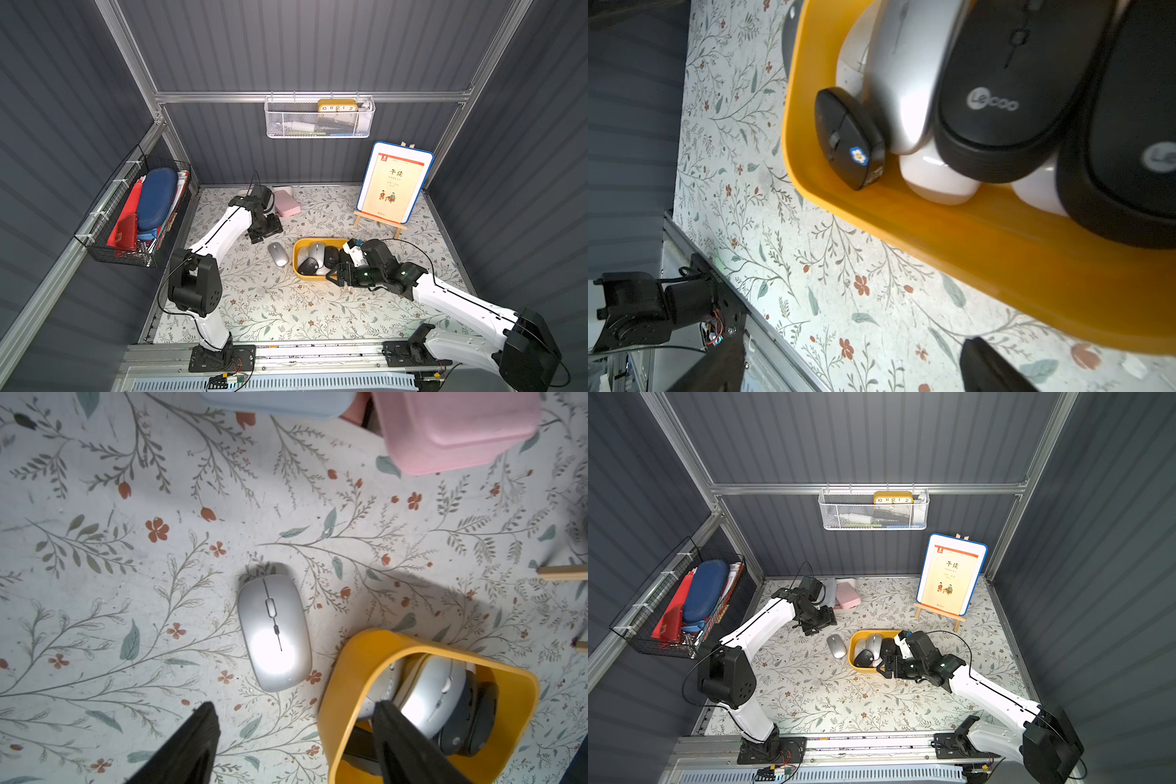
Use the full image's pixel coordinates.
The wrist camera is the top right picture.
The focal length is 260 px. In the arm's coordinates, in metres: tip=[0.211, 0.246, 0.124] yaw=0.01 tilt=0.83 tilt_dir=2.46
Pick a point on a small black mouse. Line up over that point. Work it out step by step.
Small black mouse: pixel (848, 138)
Going straight down, the gripper lands at: (964, 283)
Offset right in the picture: about -0.040 m
Offset up in the picture: about 0.086 m
Picture right, in the arm's axes = (cos(yaw), sin(yaw)) = (cos(0.01), sin(0.01)) = (1.000, 0.010)
Picture up, in the arm's axes = (-sin(yaw), cos(yaw)) = (-0.010, 1.000)
Move = offset right * picture right + offset up * picture up = -0.040 * (1.000, 0.010) + 0.086 * (-0.010, 1.000) = (-0.041, 0.086) m
Target = tip + move = (0.211, 0.246) + (-0.041, 0.086) = (0.170, 0.332) m
Length of the move = sqrt((-0.041)^2 + 0.086^2) = 0.095 m
Lined up to begin with (within 0.02 m)? 0.095 >= 0.02, so no
